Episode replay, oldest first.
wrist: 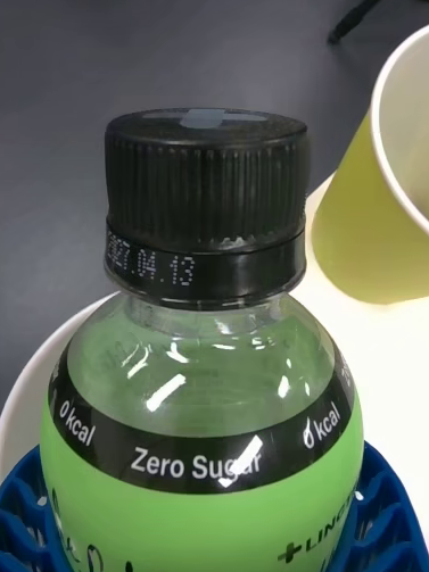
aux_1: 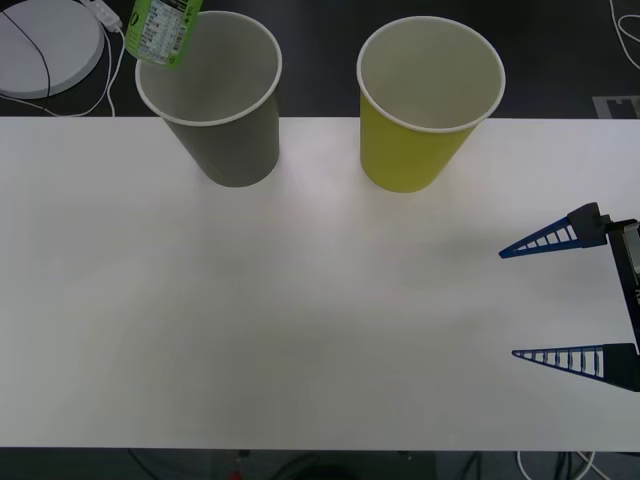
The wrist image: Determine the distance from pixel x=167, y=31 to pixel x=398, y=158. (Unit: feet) ~4.0 ft.
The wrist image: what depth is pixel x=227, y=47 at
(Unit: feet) ~4.7 ft.
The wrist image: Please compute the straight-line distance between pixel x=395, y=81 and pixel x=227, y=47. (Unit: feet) ~4.1 ft.
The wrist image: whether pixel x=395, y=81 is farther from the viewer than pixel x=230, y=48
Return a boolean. False
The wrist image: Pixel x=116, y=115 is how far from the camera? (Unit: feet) ~4.4 ft.
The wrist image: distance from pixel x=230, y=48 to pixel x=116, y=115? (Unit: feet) ~1.4 ft.
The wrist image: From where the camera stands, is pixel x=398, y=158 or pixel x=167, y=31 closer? Pixel x=398, y=158.
